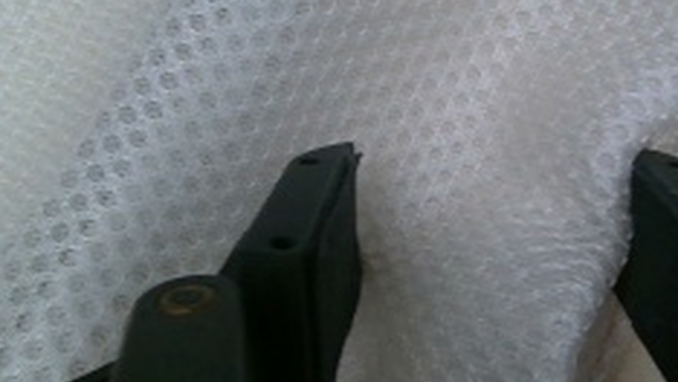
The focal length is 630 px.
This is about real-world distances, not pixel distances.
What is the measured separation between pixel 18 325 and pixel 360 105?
6.4 cm

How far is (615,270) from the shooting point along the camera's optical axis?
0.299ft

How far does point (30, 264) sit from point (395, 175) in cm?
6.0

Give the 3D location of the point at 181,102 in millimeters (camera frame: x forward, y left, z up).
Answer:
(109, 25, 15)

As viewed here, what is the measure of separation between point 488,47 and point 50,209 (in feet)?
0.255

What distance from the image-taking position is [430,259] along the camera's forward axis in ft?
0.330

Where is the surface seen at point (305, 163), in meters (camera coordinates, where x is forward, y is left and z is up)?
(0.099, 0.005, 0.004)

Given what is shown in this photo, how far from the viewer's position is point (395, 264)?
102mm

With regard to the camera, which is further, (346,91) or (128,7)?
(128,7)

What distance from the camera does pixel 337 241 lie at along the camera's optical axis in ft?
0.281

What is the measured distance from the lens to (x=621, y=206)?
0.091m

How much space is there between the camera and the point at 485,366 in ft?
0.302

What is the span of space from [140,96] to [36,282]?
0.034 metres

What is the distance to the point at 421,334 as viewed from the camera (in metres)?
0.098

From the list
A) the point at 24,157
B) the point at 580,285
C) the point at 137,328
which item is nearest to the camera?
the point at 137,328

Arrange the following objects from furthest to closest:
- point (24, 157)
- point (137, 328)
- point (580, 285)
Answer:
point (24, 157) > point (580, 285) > point (137, 328)

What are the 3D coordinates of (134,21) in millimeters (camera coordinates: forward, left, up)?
(135, 40, 34)

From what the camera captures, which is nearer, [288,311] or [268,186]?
[288,311]

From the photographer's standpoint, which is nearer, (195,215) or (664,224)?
(664,224)

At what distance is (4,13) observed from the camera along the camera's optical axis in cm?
14.0

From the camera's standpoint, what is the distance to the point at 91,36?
137mm

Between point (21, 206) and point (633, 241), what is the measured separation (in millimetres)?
101
